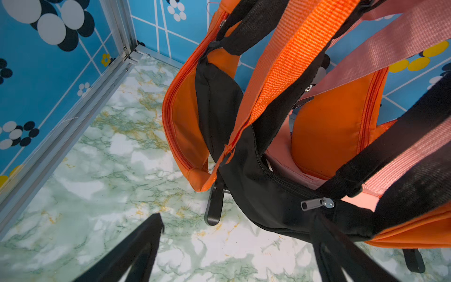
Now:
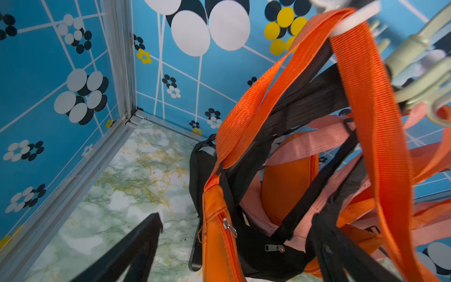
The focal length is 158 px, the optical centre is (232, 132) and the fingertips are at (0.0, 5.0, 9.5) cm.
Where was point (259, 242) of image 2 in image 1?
[294, 197]
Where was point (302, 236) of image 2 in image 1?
[372, 192]
